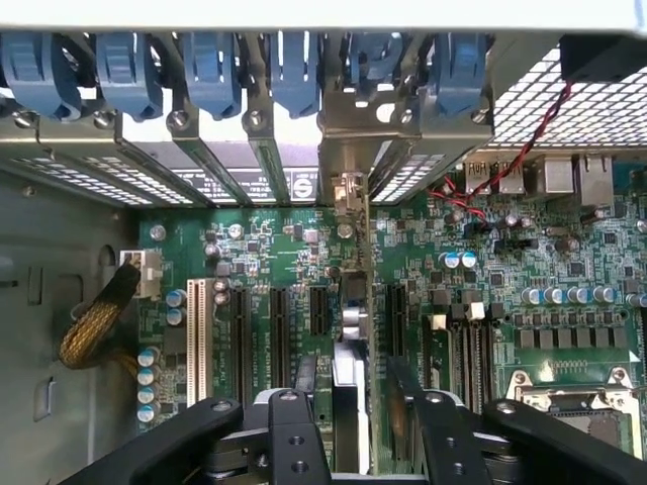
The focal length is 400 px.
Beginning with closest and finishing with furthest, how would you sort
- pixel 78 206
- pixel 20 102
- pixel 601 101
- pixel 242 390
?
pixel 20 102, pixel 601 101, pixel 78 206, pixel 242 390

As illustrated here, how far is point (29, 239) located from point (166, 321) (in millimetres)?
83

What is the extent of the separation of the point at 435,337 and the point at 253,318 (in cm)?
9.7

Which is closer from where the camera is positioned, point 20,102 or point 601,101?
point 20,102

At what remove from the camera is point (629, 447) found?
8.35 inches

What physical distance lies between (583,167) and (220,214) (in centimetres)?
18.5

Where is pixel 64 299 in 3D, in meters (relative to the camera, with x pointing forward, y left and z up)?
(0.160, 0.105, -0.021)

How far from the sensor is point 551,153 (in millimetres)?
189

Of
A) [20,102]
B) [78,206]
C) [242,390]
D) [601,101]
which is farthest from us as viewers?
[242,390]

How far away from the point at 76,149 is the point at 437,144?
102 millimetres

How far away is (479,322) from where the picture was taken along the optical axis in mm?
201

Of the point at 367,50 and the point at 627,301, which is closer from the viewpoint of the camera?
the point at 367,50

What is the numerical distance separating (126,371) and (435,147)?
187mm

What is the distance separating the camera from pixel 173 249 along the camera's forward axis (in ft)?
0.698

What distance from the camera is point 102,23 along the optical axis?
6.4 cm

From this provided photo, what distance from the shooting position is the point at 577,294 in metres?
0.209

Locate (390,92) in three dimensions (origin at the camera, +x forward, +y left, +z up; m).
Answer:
(0.108, -0.019, 0.042)

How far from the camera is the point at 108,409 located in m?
0.188

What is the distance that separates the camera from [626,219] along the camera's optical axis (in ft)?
0.730

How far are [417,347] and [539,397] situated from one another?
0.229ft

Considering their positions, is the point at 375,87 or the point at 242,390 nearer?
the point at 375,87

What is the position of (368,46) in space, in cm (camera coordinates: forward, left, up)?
(9.5, -1.1, 4.8)

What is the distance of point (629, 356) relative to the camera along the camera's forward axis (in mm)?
216
